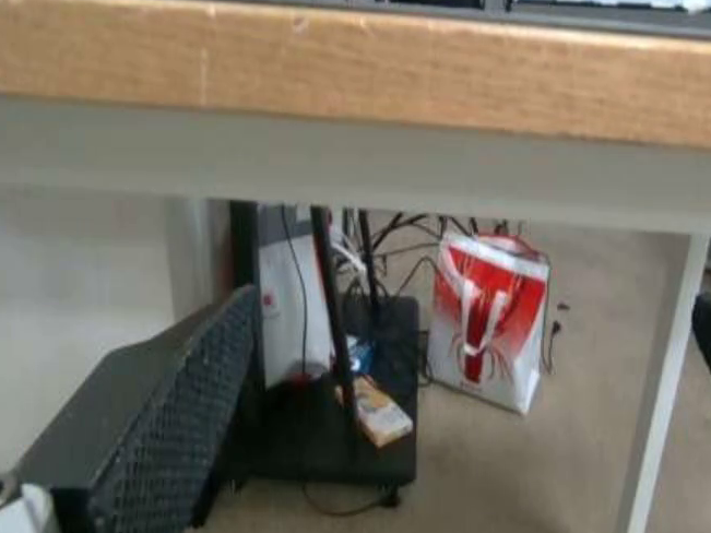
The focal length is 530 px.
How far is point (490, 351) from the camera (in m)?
1.350
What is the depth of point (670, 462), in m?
1.277
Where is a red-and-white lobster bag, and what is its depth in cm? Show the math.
Location: (493, 280)
Edge pixels: (433, 316), (543, 327)
Apparent size = sqrt((543 - 433)^2 + (327 - 316)^2) = 111 px
Actual size: about 28.7 cm
Distance from the camera = focal length * actual size / apparent size = 530 * 28.7 / 111 = 137.0 cm
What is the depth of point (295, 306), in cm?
113.8
